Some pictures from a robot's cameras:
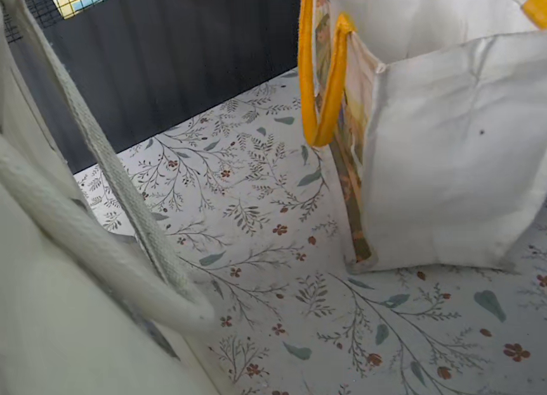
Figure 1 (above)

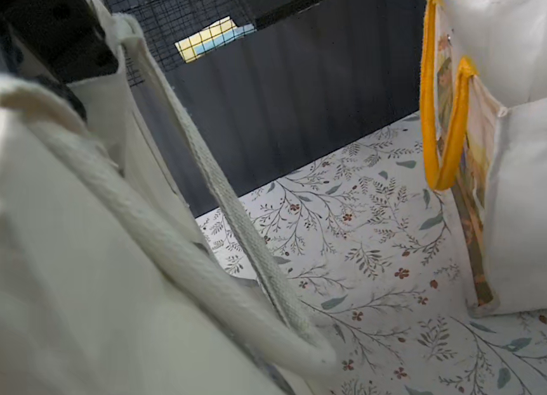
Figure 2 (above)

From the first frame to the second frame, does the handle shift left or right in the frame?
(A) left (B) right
(B)
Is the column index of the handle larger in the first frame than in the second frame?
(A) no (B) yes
(A)
